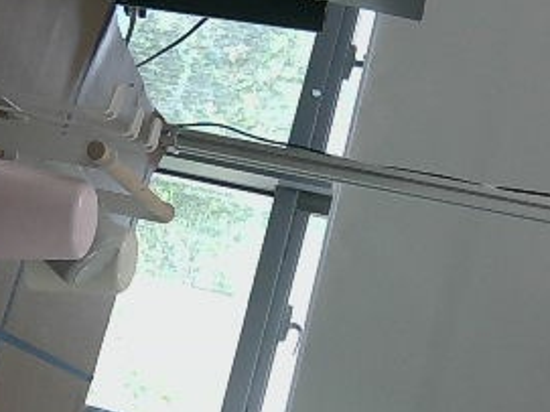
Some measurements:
**Pick the farther one: the point at 74,350 or the point at 526,31.**
The point at 526,31.

**Now find how far the point at 482,392 is from the point at 526,31. Measure in metres.**
1.03 m.

**Which has more distance from the camera: the point at 469,374 or the point at 398,173?**
The point at 469,374.

**I want to know how far the point at 212,382 is from the camera. Measure in metres.**
2.73 m.

